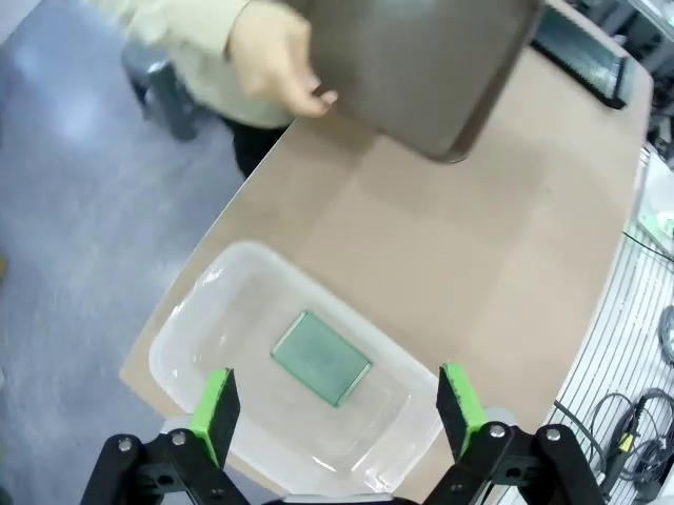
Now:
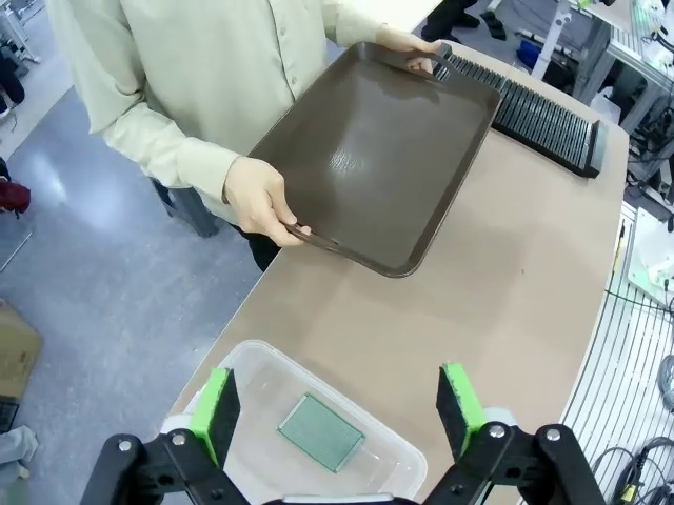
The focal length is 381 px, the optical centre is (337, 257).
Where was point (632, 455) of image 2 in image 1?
[630, 402]
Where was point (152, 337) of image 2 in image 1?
[121, 252]
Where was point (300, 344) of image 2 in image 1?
[299, 251]
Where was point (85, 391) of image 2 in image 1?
[52, 315]
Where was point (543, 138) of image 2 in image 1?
[569, 59]
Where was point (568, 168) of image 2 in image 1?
[594, 95]
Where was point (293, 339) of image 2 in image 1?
[290, 245]
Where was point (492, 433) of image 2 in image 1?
on the gripper
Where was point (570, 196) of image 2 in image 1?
[593, 122]
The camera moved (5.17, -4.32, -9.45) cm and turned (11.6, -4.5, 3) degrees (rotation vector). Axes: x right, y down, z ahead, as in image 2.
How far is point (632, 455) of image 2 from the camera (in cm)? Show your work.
Match in image 1: (630, 402)
Lens distortion: too large to triangulate
Estimated depth ≈ 60.6 cm
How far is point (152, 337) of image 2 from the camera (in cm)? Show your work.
Match in image 1: (121, 252)
Lens distortion: too large to triangulate
Estimated depth ≈ 147.9 cm
